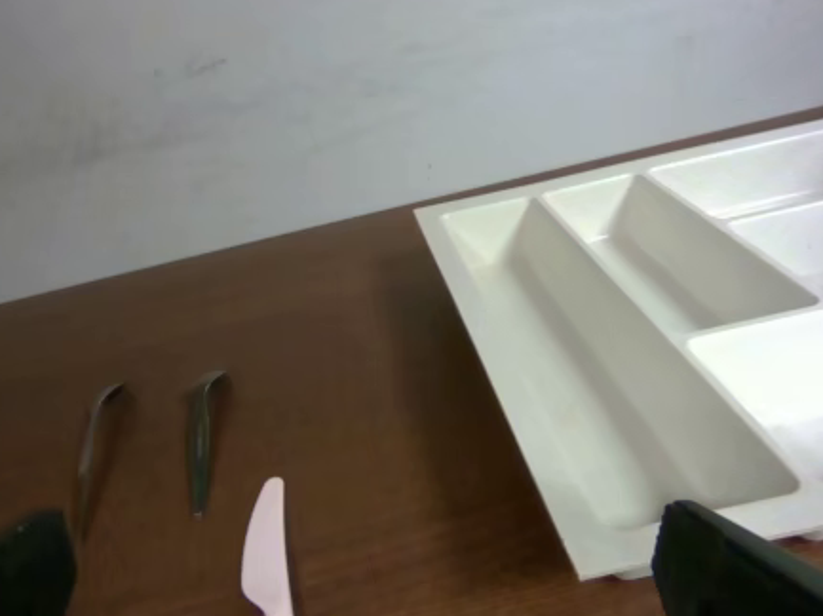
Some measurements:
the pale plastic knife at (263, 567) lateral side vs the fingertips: Left
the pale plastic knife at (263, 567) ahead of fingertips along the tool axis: 13.9 cm
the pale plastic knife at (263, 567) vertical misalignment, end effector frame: Down: 16.1 cm
